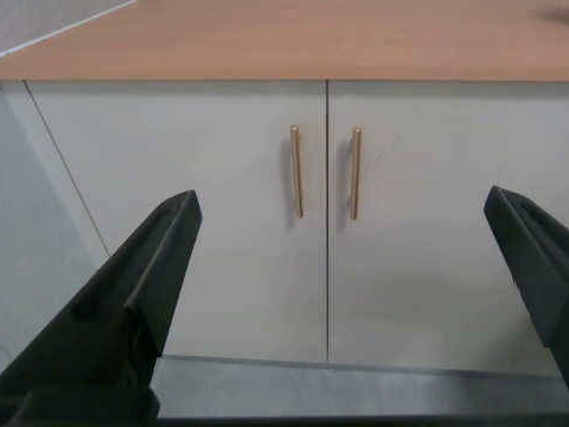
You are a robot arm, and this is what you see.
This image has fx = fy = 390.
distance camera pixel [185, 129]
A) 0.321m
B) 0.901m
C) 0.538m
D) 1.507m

C) 0.538m

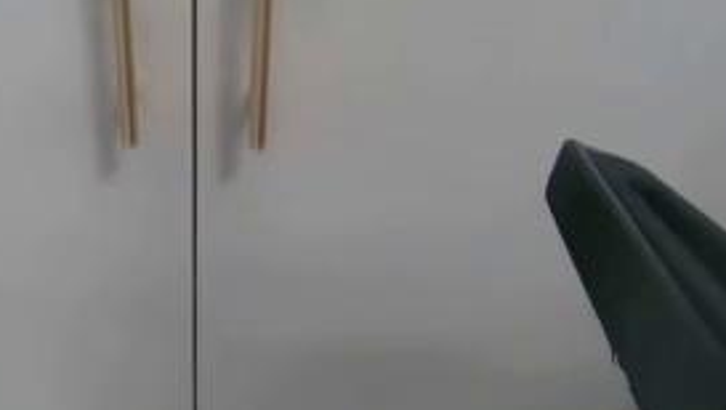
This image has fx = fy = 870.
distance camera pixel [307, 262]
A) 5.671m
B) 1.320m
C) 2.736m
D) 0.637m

D) 0.637m

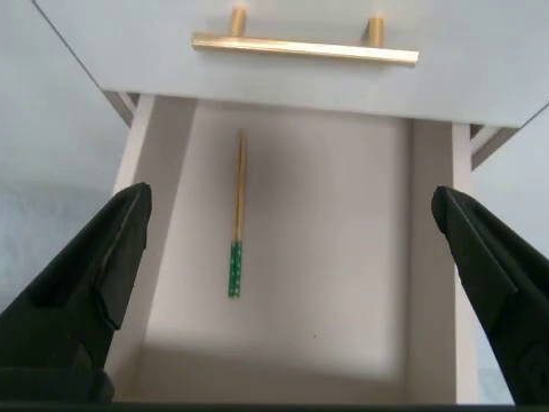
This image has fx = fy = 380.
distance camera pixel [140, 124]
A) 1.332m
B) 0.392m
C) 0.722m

B) 0.392m

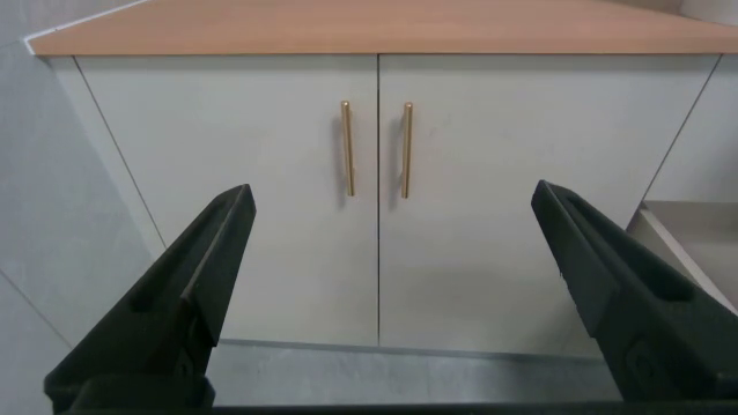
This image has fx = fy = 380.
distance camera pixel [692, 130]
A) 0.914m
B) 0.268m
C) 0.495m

C) 0.495m

